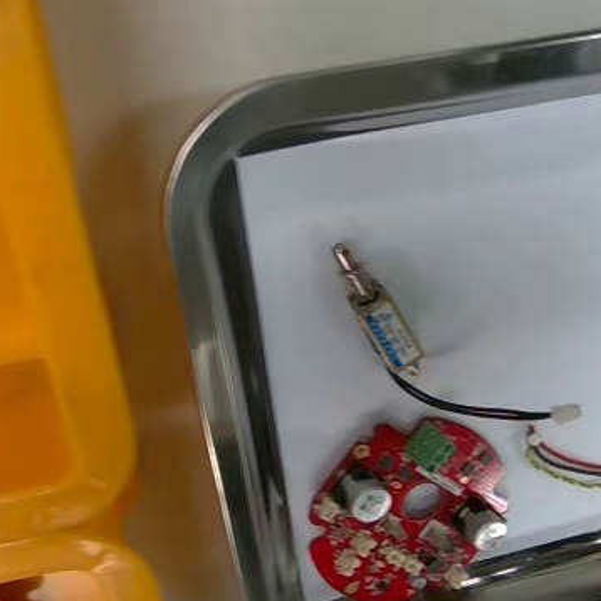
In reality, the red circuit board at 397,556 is 9.1 cm wide.
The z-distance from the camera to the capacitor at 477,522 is 27.7 cm.
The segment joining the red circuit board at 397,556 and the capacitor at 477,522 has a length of 3.7 cm.
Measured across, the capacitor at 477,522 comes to 2.1 cm.
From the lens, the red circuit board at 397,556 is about 28.0 cm away.
